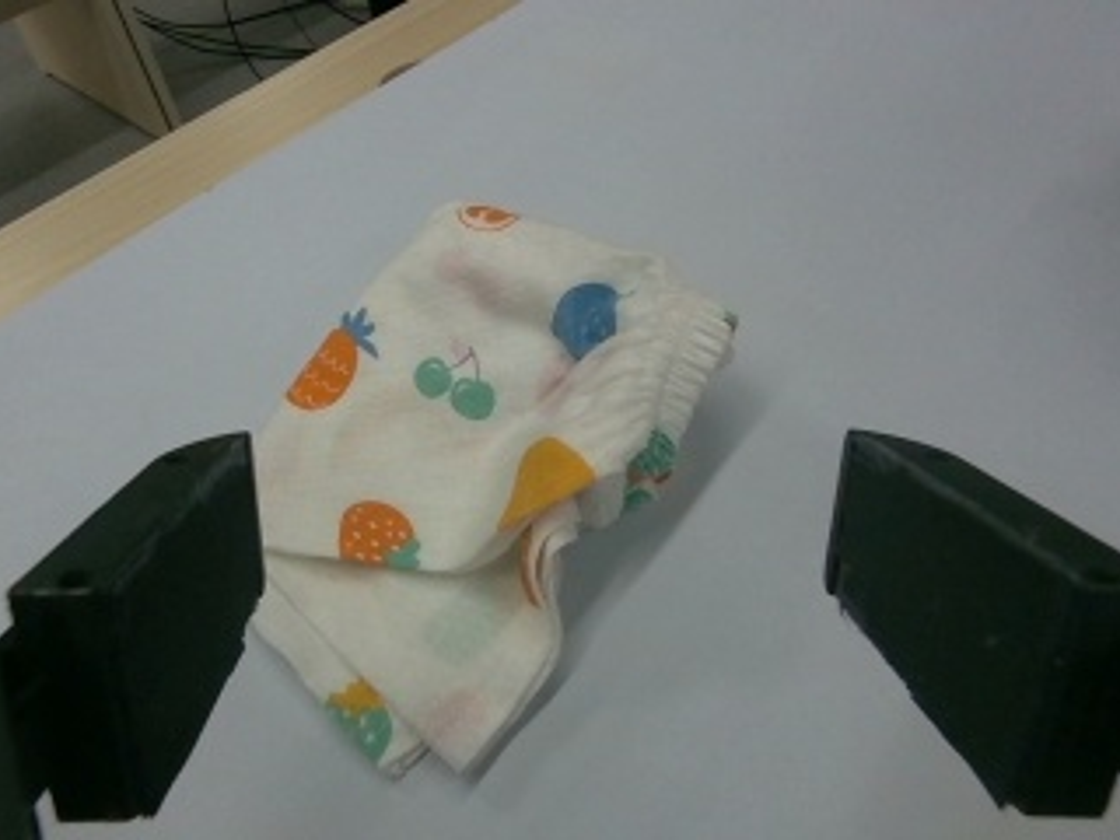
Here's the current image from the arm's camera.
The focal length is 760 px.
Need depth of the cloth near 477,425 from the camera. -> Close to 250 mm.
